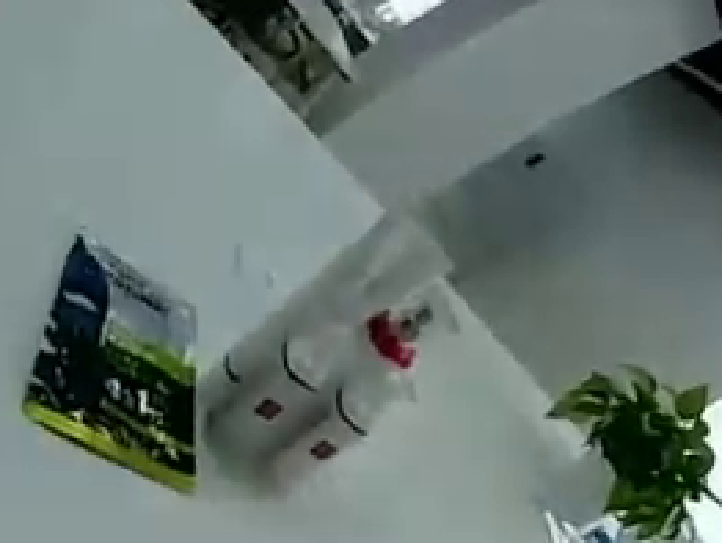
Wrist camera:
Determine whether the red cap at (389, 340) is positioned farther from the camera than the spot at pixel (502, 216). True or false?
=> false
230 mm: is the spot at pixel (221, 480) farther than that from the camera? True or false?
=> true
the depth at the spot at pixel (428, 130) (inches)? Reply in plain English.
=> From the viewpoint of this photo, the spot at pixel (428, 130) is 112.5 in away.
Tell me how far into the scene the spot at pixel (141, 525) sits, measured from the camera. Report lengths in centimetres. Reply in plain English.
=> In this image, the depth of the spot at pixel (141, 525) is roughly 27.2 cm.
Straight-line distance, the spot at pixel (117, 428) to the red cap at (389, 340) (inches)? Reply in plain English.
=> Taking depth into account, the spot at pixel (117, 428) and the red cap at (389, 340) are 7.0 in apart.
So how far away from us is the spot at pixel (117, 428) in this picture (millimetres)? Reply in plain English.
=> Along the camera's viewing axis, the spot at pixel (117, 428) is 298 mm out.
